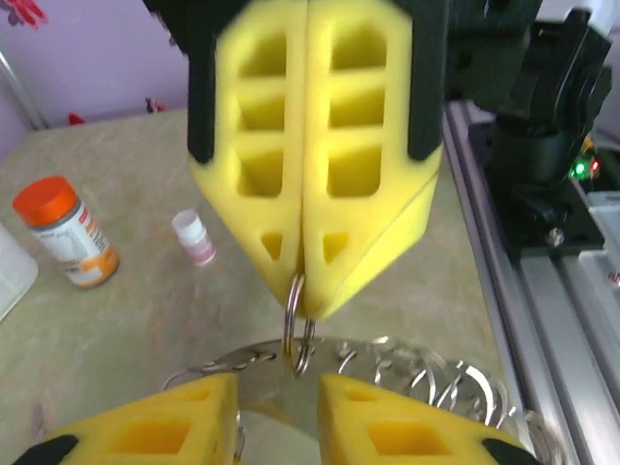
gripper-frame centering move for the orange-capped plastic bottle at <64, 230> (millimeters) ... 196 left / 115 down
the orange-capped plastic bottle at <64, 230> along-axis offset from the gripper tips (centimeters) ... 27.0
